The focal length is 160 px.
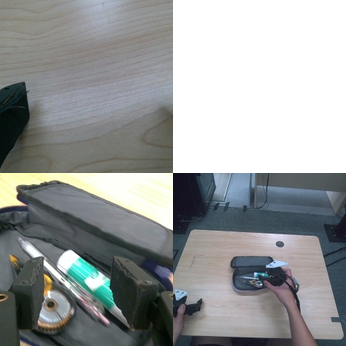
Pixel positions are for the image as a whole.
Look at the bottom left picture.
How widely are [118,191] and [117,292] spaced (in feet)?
0.75

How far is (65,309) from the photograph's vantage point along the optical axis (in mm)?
161

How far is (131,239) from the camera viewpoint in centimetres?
16.1

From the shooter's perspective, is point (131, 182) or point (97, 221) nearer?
point (97, 221)

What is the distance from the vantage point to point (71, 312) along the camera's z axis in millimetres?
161

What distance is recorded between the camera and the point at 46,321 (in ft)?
0.49

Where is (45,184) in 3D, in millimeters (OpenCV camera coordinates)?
(-63, -115, 240)

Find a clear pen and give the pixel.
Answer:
(56, 271)

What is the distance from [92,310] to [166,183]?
259 mm

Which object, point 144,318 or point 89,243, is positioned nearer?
point 144,318

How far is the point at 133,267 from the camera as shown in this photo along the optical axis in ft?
0.30

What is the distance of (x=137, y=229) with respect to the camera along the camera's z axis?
0.19 meters

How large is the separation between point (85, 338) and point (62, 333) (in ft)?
0.07

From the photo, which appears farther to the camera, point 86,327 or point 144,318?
point 86,327

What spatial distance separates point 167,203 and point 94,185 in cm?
12.0

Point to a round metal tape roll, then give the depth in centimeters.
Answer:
(53, 312), 15.7 centimeters

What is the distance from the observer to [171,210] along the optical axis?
0.861 feet

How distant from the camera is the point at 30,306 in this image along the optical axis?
0.228 feet

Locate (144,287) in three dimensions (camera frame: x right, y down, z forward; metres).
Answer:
(0.025, 0.012, 0.075)
